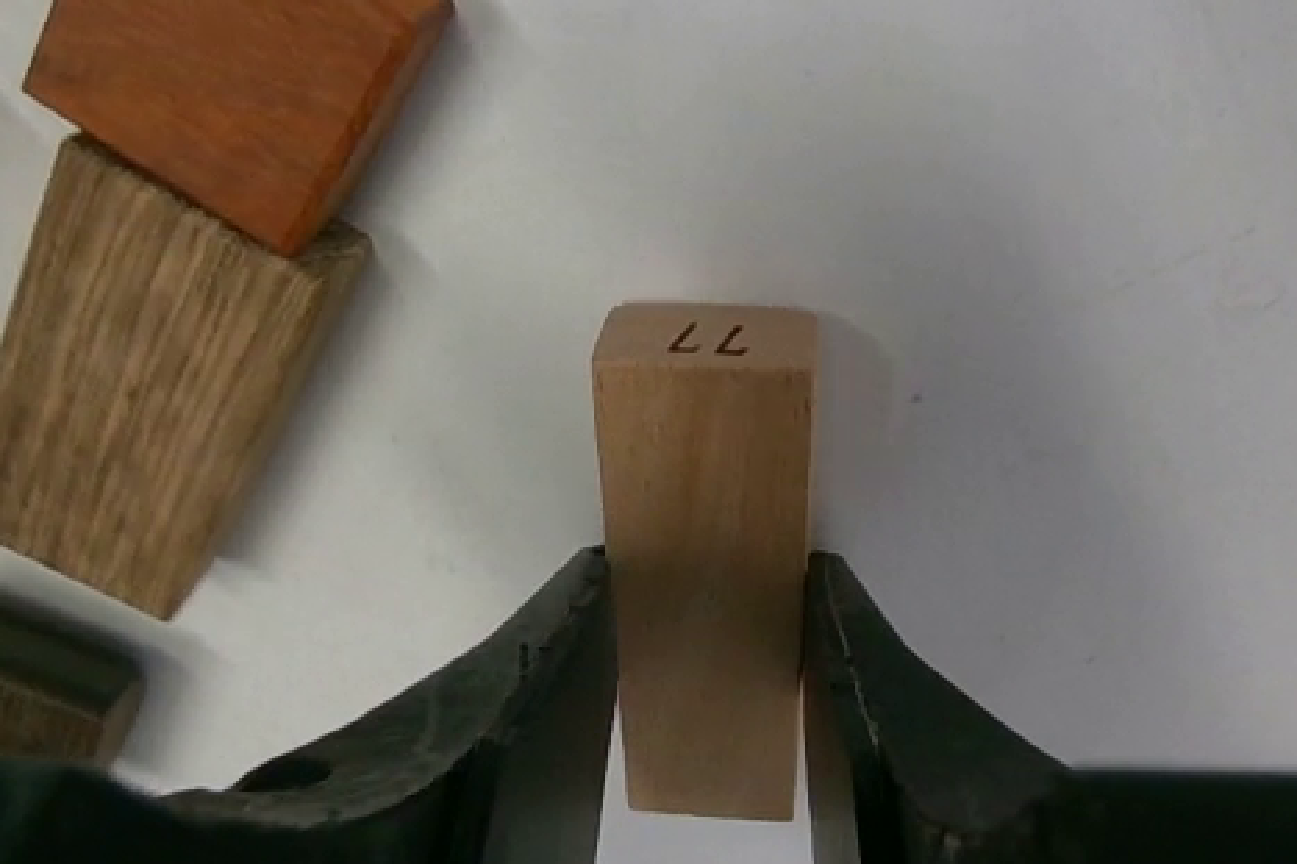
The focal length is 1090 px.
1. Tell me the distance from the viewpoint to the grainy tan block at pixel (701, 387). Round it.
Close to 12 cm.
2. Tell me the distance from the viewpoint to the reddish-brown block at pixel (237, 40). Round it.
Close to 10 cm.
